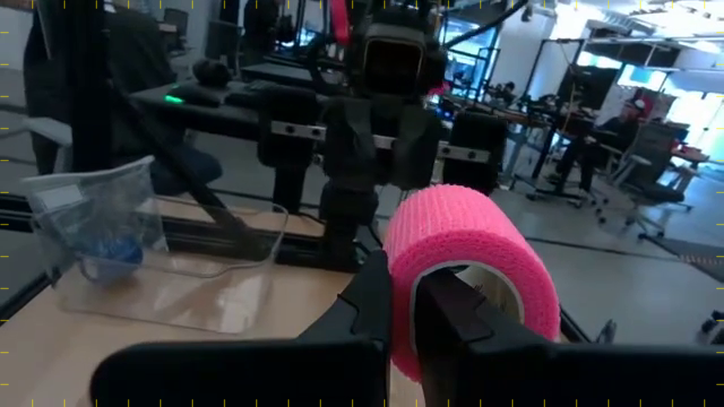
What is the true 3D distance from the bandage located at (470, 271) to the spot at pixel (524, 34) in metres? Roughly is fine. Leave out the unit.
5.4
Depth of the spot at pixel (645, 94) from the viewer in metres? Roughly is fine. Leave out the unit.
4.0
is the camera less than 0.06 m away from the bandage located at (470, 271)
nope
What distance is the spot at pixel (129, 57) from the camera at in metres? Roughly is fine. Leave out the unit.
1.5
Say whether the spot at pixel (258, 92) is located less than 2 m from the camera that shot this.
yep
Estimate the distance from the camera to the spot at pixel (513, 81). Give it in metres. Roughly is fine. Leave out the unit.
4.7
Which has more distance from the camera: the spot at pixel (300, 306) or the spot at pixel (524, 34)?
spot at pixel (524, 34)
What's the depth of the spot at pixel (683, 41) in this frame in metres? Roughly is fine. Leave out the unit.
4.2
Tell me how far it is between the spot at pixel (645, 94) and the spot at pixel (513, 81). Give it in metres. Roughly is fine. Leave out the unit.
1.4
